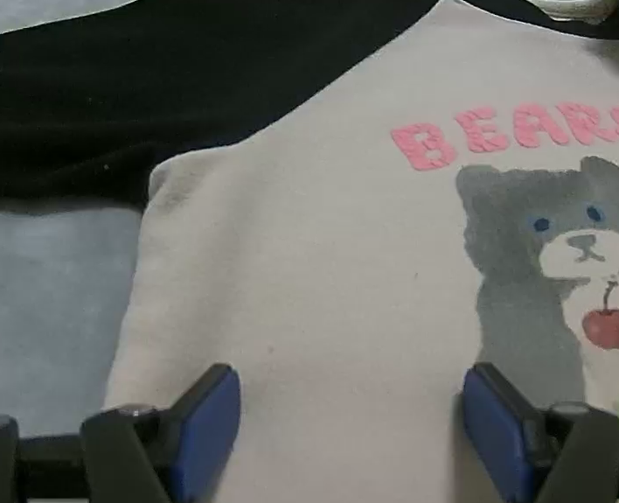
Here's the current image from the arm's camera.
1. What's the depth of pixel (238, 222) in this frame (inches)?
Approximately 7.8 in
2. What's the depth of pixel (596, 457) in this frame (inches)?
Approximately 3.3 in
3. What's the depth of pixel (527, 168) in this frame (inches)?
Approximately 8.8 in
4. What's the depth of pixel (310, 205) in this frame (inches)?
Approximately 8.1 in
